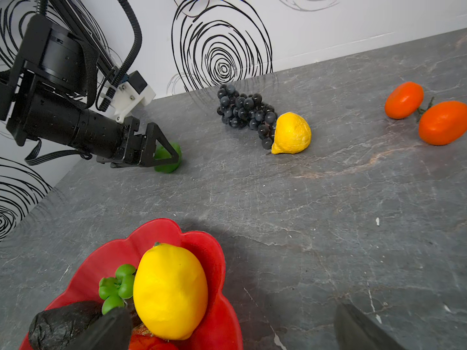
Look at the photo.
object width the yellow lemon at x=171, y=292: 0.069 meters
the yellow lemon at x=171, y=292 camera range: 0.187 meters
